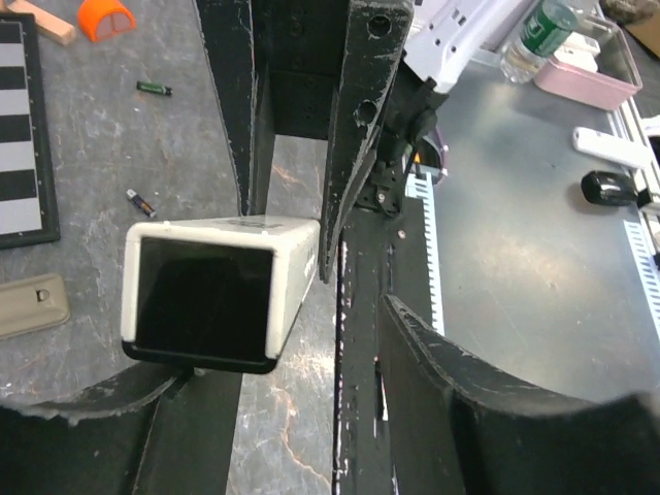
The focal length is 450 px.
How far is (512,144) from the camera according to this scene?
2.355 feet

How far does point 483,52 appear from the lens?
0.79 m

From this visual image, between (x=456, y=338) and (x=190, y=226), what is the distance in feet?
1.62

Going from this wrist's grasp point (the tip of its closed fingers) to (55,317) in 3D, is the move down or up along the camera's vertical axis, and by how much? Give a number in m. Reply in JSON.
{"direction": "down", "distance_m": 0.045}

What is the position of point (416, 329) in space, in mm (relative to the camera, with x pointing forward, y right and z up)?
(110, 21, -20)

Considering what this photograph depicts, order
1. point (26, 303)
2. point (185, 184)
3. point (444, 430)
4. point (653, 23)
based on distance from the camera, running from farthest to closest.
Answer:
point (653, 23), point (185, 184), point (26, 303), point (444, 430)

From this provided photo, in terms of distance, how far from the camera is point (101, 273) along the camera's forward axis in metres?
0.44

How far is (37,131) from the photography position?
1.533 ft

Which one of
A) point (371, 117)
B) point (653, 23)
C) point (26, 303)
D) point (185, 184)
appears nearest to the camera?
point (371, 117)

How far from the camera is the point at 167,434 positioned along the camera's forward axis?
0.07m

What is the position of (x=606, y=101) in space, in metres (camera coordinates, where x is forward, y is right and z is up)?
(0.818, 0.502, 0.265)

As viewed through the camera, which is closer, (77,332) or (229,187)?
(77,332)

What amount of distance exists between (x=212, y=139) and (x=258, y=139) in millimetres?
400

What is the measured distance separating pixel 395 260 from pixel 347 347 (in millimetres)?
129

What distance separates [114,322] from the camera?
0.43 m

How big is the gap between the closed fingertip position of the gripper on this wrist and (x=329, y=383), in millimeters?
340

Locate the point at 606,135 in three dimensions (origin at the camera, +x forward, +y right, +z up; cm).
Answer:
(76.8, 47.1, 19.0)

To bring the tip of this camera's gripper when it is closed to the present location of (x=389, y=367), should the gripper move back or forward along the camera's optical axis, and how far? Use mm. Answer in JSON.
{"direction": "back", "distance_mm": 19}

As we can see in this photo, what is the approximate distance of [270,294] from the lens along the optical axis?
0.08 meters

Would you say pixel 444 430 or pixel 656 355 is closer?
pixel 444 430

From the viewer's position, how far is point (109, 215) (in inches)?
18.62

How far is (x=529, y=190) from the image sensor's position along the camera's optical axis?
2.238 ft

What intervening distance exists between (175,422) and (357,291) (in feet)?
1.47

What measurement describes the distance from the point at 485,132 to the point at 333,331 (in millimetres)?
427

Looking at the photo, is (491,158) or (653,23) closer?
(491,158)

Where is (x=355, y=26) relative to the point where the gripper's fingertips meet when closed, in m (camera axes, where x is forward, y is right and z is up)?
(0.003, 0.015, 0.095)

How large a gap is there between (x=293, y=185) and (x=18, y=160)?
11.74 inches
